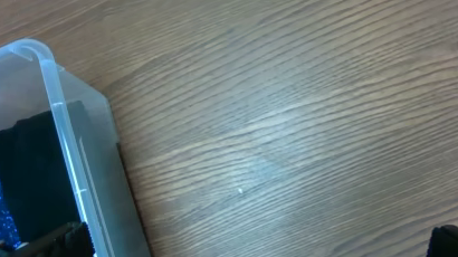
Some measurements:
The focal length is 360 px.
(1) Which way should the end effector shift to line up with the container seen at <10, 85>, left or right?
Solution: Left
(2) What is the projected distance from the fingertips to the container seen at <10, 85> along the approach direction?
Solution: 0.267m
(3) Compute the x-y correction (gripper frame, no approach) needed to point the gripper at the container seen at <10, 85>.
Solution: Left by 0.253m / down by 0.057m
